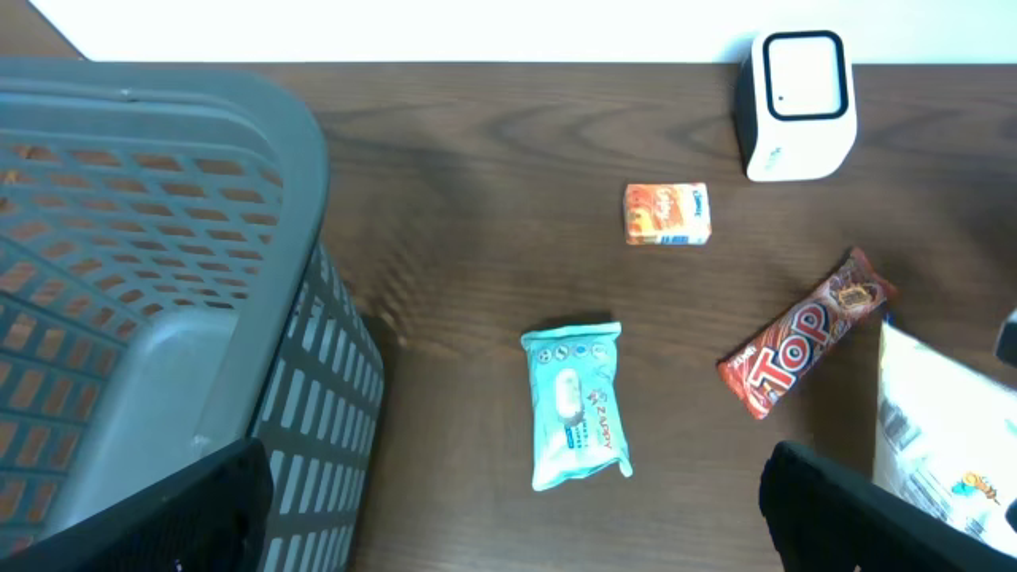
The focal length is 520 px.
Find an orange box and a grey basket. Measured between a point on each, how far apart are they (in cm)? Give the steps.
Orange box: pixel (665, 207), depth ≈ 47.6 cm
Grey basket: pixel (185, 340), depth ≈ 46.0 cm
Offset across the image ≈ 45.2 cm
Depth offset = 47.6 - 46.0 = 1.6 cm
Straight-line distance = √(offset across the image² + depth offset²) = √(45.2² + 1.6²) = 45.2 cm
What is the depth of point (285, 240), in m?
0.188
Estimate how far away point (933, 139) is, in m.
0.523
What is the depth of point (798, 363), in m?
0.424
